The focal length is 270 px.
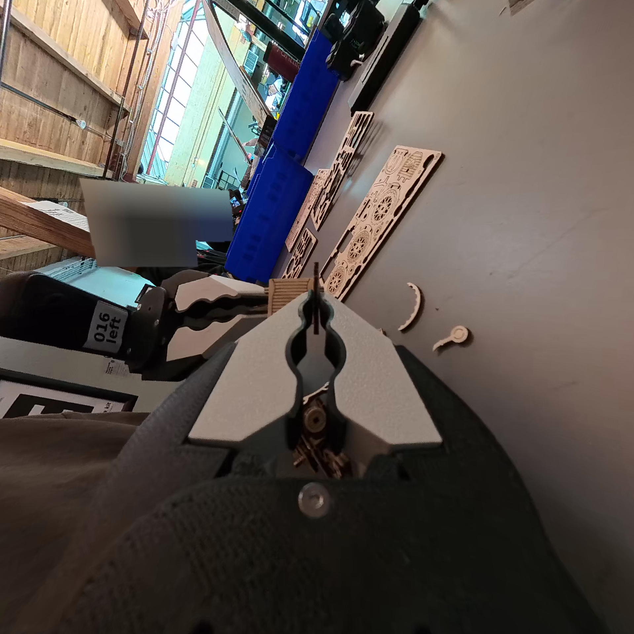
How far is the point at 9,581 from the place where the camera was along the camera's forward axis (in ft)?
0.523

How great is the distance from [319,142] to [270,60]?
0.512 m

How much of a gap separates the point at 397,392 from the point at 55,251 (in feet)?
22.269

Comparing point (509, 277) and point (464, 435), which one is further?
point (509, 277)

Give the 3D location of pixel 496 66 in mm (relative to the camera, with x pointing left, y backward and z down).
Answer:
(-125, -186, -175)

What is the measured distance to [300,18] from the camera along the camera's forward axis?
3.800 metres

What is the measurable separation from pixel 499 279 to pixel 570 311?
0.034 m

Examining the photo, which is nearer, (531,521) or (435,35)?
(531,521)

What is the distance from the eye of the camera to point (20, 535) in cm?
16.5

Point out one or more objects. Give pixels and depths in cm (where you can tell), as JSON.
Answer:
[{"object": "strip", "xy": [316, 274], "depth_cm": 15.2}, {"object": "ribbed panel", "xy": [288, 293]}]

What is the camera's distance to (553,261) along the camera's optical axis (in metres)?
0.113

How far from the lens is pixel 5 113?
9.853ft

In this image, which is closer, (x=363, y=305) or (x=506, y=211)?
(x=506, y=211)

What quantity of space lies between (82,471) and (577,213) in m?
0.360

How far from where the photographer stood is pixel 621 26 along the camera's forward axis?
12.1 cm

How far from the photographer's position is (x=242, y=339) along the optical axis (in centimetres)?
9.7

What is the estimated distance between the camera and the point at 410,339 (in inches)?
6.68

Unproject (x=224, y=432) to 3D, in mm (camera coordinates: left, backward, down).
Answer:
(23, -66, 29)
